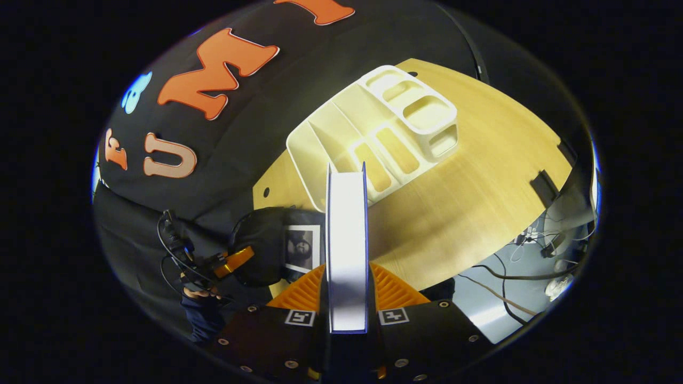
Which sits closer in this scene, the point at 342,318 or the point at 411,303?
the point at 411,303

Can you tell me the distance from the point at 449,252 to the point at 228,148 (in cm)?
83.9

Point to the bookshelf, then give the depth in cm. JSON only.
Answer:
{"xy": [373, 138], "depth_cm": 47.0}

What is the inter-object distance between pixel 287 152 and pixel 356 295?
76.3 cm

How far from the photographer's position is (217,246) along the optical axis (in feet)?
2.434

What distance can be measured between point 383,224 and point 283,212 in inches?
12.71

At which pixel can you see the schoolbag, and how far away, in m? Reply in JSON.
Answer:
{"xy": [266, 240], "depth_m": 0.433}

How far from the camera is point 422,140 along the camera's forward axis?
0.844 ft

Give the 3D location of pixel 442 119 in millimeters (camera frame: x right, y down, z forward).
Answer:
(170, -151, 228)

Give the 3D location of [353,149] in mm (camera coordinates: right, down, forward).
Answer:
(32, -165, 504)

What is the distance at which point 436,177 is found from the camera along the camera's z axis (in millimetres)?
347

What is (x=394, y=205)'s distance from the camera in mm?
390

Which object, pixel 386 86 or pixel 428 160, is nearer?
pixel 386 86

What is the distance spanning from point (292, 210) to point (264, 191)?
1.123 feet

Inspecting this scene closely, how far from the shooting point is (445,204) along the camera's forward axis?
323 millimetres

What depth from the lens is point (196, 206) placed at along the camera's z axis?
0.765 metres

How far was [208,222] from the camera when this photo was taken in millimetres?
862

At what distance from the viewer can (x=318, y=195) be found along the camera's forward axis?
1.252 ft

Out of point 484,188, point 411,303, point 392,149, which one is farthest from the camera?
point 392,149
